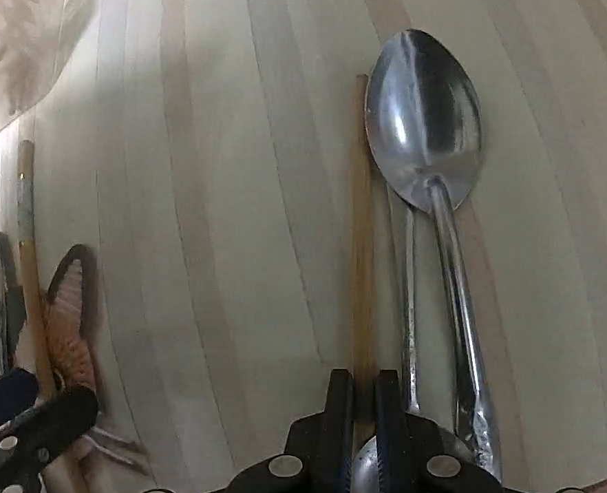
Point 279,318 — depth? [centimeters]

11.1cm

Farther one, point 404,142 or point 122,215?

point 122,215

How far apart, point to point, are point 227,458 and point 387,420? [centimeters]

5.2cm

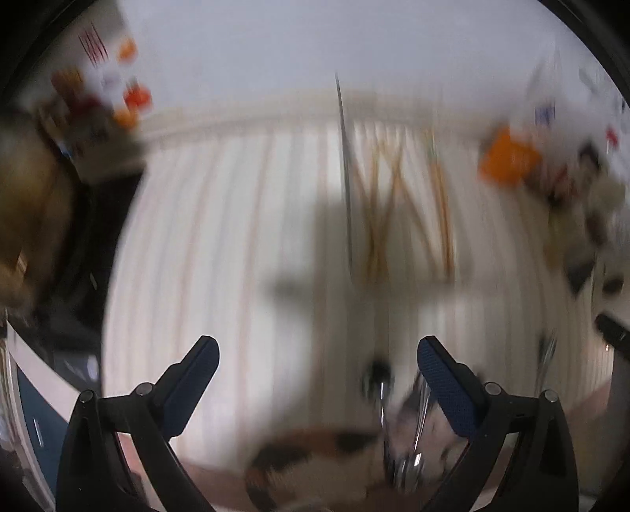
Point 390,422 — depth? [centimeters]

19.5cm

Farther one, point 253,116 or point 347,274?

point 253,116

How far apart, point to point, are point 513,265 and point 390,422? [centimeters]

24.7cm

